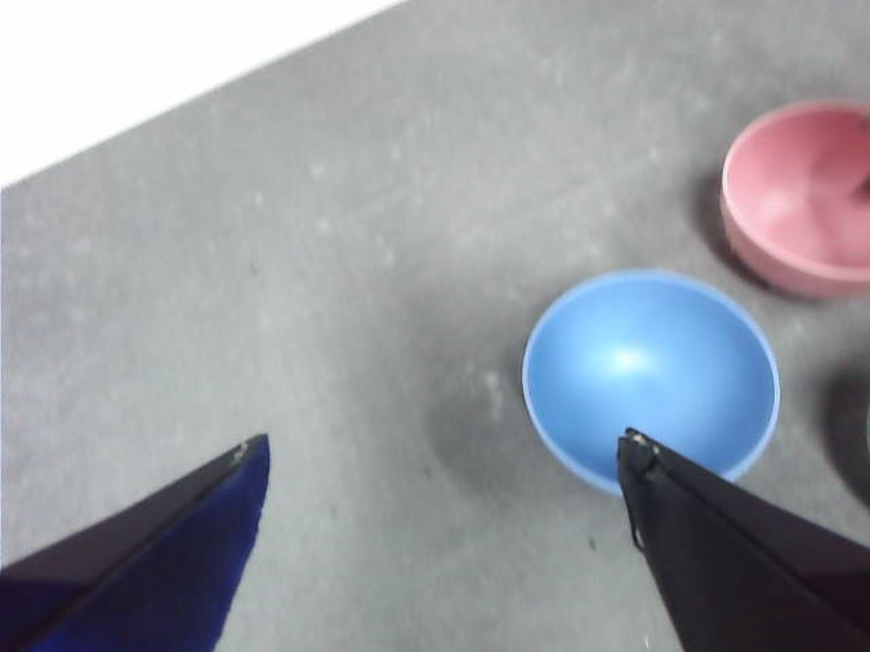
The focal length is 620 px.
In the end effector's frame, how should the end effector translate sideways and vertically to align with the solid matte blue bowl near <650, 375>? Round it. Shift 15 cm right and 12 cm down.
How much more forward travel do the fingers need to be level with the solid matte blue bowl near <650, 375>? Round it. 29 cm ahead.
